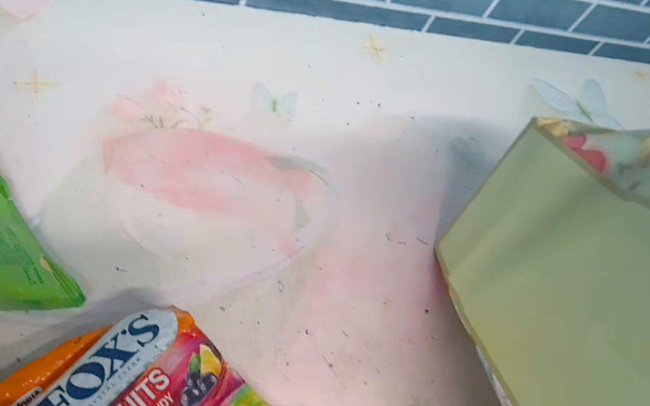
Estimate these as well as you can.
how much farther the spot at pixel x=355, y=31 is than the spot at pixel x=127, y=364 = 29.4 cm
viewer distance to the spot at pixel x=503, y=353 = 30.0 cm
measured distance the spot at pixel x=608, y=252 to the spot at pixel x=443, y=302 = 13.5 cm
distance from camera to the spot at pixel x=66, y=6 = 38.4 cm
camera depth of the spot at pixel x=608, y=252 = 26.8 cm
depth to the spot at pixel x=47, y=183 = 29.4 cm
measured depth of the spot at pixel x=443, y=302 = 38.3 cm
